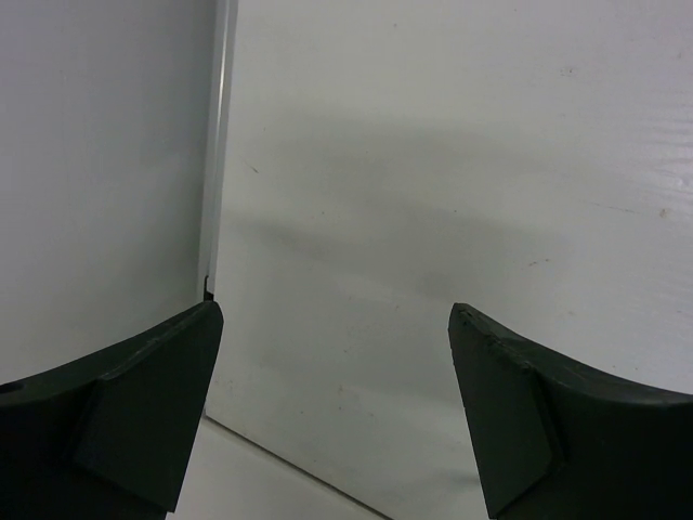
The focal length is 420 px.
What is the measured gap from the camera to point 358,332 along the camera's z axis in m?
0.219

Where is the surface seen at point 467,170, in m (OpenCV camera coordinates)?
(0.052, -0.039, 0.179)

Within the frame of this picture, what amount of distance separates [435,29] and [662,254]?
0.409ft

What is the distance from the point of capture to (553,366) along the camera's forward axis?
0.277 feet

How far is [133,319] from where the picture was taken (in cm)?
34.0

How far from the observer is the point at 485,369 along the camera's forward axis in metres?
0.108

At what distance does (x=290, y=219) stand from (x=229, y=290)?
6.9cm

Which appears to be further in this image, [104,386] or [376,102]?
[376,102]

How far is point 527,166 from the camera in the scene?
168 millimetres

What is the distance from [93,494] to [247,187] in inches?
7.25

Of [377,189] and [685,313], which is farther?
[377,189]

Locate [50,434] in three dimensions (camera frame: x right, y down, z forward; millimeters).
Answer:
(-47, 28, 66)

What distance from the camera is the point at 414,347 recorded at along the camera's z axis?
205 millimetres

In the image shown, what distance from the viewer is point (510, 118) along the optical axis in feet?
0.549

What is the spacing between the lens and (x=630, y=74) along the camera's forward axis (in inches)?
5.76

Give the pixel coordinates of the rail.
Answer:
(218, 141)

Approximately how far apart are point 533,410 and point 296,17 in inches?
8.01

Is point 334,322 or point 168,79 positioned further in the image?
point 168,79
